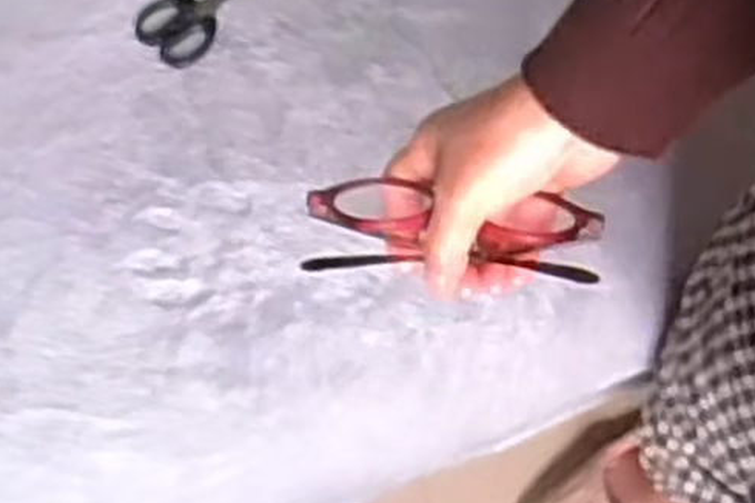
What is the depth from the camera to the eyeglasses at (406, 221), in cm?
53.8
